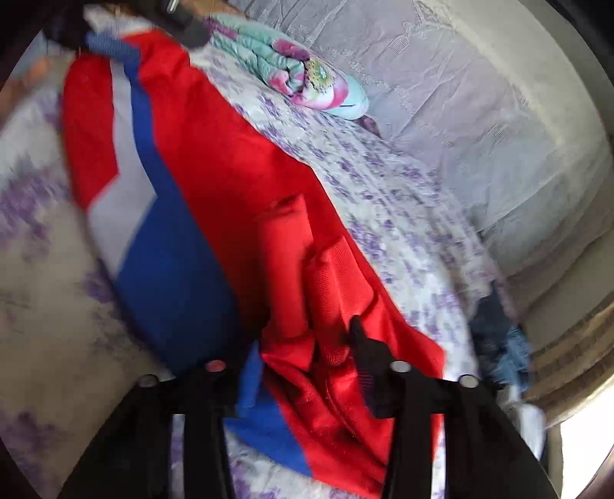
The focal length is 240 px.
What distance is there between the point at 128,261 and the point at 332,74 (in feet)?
1.80

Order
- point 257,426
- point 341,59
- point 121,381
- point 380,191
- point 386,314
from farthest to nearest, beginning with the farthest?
point 341,59
point 380,191
point 386,314
point 257,426
point 121,381

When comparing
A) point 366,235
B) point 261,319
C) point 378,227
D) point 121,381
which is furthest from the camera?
point 378,227

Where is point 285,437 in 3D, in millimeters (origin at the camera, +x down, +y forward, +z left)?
(81, 87, 10)

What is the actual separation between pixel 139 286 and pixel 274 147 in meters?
0.17

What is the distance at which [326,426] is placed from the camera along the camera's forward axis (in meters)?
0.10

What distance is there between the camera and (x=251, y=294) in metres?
0.12

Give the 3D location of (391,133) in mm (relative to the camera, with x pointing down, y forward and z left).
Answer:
(-443, 695, -286)

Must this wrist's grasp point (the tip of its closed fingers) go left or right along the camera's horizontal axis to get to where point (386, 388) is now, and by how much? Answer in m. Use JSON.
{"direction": "right", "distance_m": 0.026}

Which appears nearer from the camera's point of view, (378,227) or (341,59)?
(378,227)

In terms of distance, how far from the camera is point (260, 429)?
84 mm

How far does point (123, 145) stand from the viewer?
4.06 inches

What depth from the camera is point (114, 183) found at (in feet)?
0.29

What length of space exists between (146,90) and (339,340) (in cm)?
22.7

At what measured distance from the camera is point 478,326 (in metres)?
0.46

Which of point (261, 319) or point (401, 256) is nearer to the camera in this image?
point (261, 319)

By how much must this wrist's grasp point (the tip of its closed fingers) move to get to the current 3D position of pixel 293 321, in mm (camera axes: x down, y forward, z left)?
(-10, -27, 8)

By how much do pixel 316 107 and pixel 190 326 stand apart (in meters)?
0.52

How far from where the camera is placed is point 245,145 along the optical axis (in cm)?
17.9

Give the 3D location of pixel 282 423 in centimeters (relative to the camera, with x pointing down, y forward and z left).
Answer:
(7.6, 9.1, 1.2)

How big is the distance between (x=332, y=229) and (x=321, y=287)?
102mm

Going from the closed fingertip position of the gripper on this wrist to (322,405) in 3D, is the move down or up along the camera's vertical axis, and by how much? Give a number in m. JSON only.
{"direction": "down", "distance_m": 0.030}

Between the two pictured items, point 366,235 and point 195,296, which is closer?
point 195,296

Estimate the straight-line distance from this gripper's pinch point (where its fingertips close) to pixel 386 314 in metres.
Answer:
0.07

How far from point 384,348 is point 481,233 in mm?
847

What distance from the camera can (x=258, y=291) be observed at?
12.7 centimetres

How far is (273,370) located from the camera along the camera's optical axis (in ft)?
0.34
